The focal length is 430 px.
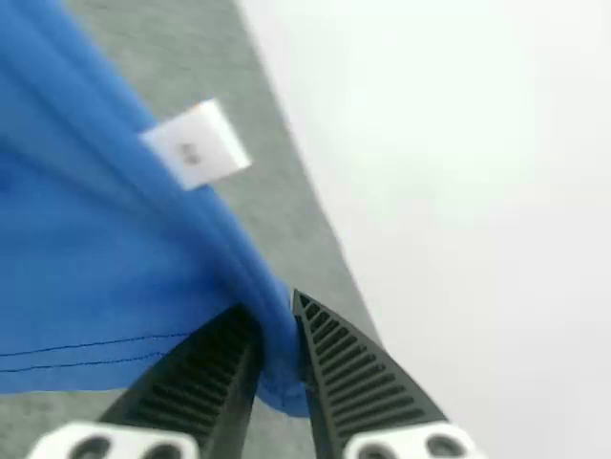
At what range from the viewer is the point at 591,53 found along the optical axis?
11.98 inches

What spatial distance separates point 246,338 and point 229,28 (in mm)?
406

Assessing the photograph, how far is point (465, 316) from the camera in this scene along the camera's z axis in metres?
0.468

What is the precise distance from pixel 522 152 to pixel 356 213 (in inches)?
7.33

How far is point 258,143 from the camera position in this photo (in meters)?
0.448

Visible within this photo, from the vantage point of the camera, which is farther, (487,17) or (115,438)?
(487,17)

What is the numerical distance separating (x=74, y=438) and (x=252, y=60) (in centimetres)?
43.9

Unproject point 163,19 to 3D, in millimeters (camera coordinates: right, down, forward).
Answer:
(-135, -187, 386)

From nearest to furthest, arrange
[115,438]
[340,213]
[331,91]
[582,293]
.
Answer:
[115,438] → [582,293] → [331,91] → [340,213]

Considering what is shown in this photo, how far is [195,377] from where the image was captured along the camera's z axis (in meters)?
0.092

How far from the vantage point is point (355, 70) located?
16.14 inches

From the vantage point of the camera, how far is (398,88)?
395 millimetres

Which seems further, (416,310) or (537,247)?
(416,310)

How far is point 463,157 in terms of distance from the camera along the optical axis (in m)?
0.392

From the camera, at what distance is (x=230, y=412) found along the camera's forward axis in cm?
8.8

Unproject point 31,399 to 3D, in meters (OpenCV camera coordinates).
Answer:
(-0.190, 0.114, 0.289)

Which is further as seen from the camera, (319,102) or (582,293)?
(319,102)

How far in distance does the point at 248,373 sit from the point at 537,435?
502 millimetres

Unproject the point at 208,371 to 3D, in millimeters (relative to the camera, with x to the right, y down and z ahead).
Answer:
(-23, 31, 94)

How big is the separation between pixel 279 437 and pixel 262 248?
18.9cm

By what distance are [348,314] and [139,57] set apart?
350mm

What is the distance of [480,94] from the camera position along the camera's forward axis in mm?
359

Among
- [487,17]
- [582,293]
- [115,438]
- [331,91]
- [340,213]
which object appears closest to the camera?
[115,438]
